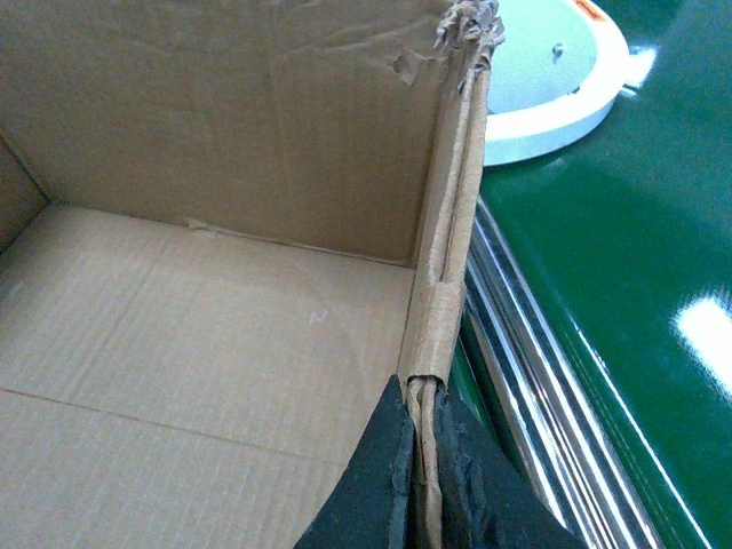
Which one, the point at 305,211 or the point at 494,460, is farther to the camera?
the point at 305,211

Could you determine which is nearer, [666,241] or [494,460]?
[494,460]

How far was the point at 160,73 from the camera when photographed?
234 mm

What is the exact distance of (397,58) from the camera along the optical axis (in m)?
0.202

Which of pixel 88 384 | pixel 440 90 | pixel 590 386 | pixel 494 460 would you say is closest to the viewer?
pixel 494 460

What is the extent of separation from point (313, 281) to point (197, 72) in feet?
0.485

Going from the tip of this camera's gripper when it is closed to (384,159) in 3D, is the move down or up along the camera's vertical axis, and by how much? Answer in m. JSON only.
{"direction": "up", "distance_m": 0.091}

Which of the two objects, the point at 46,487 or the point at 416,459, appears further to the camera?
the point at 46,487

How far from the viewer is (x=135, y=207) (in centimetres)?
33.6

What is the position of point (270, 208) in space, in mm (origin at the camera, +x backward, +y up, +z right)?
(-307, 50, -69)

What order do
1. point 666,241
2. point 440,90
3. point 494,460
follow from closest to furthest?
point 494,460 → point 440,90 → point 666,241

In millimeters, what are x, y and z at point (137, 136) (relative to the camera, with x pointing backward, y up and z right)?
(-275, 89, -142)

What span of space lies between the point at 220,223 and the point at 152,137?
76 mm

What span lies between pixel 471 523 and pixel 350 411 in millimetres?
215

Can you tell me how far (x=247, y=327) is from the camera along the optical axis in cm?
30.4

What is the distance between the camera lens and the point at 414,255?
30.9 centimetres

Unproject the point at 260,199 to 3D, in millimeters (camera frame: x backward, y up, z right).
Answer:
(-301, 55, -75)

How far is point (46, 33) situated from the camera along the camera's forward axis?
0.223m

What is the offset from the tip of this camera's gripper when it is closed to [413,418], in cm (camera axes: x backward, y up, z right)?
(1.6, -0.2, -0.2)

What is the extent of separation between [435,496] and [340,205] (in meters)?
0.229

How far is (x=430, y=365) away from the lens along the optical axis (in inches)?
3.63

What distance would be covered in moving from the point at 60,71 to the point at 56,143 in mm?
65

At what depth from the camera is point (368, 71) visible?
210mm

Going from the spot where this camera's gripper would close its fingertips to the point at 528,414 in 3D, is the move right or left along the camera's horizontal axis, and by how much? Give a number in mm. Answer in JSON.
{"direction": "right", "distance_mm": 111}

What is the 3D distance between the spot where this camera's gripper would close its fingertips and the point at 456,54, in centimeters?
13.7

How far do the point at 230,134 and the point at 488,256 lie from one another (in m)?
0.285

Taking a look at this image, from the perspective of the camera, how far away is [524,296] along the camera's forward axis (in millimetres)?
428
